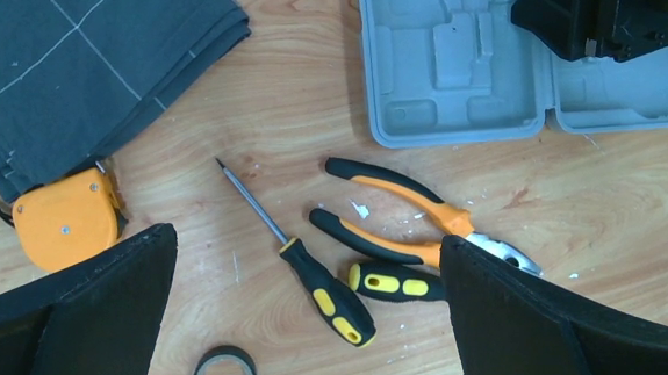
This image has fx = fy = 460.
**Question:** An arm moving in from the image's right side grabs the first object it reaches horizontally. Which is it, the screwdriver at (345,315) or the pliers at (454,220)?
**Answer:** The pliers

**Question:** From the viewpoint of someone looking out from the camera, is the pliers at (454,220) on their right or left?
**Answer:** Right

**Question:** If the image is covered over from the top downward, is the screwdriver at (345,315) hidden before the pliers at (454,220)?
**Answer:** No

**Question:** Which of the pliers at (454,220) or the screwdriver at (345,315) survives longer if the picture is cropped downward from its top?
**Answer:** The screwdriver

